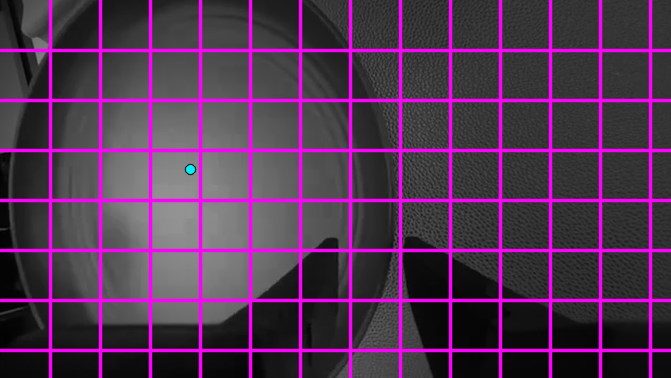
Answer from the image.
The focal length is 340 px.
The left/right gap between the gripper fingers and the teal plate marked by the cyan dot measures 76 mm left.
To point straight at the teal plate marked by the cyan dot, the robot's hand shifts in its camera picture up.
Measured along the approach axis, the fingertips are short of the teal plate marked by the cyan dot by 49 mm.
